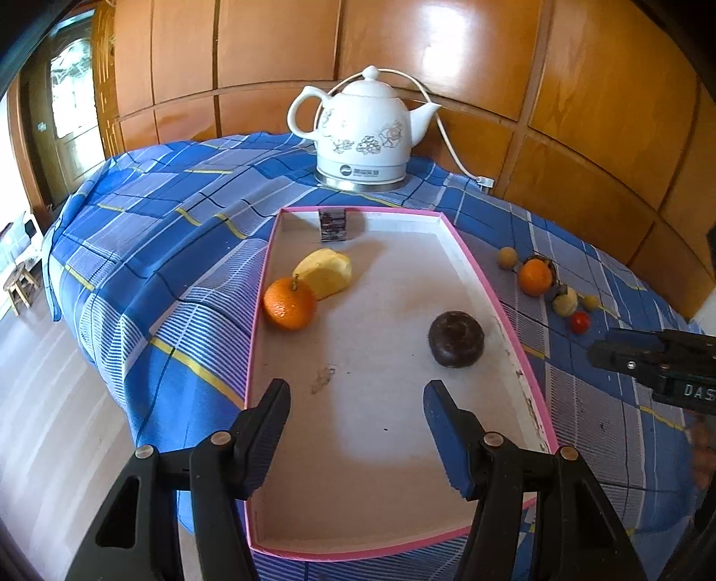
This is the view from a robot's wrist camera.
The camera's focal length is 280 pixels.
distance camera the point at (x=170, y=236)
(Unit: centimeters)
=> 27.7 cm
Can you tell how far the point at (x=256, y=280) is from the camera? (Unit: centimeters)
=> 22.7 cm
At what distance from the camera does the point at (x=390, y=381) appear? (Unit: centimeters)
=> 18.6 cm
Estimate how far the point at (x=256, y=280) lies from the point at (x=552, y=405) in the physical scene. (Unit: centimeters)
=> 28.0 cm
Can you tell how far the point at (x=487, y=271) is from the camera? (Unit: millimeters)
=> 289 mm
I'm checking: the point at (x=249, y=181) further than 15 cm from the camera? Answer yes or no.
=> yes
